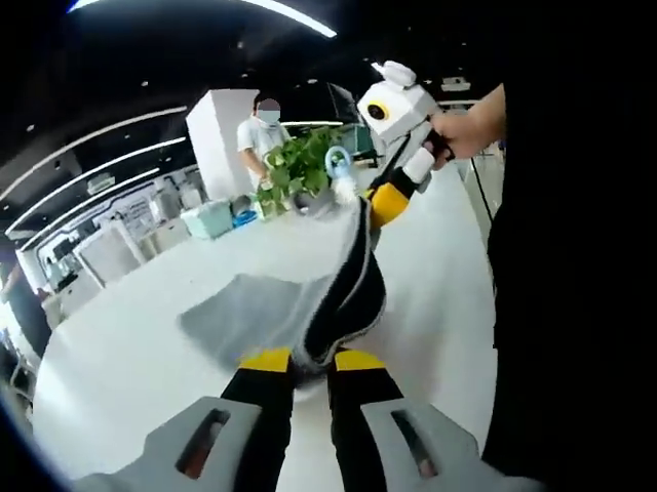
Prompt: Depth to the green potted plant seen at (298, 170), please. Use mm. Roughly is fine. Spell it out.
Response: seven hundred twenty-four millimetres

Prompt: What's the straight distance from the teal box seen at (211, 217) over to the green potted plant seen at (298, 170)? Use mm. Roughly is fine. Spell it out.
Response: three hundred ninety-two millimetres

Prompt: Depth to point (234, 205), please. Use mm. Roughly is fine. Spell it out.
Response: eight hundred eighty millimetres

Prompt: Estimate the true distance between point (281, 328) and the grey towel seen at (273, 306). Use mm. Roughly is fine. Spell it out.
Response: fifty-seven millimetres

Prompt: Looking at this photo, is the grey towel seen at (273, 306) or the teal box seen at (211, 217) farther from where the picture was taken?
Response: the teal box

